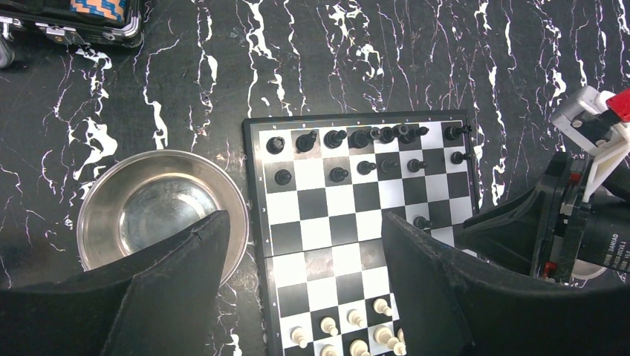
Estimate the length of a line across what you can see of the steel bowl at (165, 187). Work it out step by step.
True size ≈ 13.5 cm
Edges: (83, 205), (247, 222)
Size in pixels = √((247 − 83)² + (222 − 205)²) = 165 px
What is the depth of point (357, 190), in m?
0.357
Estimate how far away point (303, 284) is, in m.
0.336
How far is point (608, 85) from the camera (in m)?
0.508
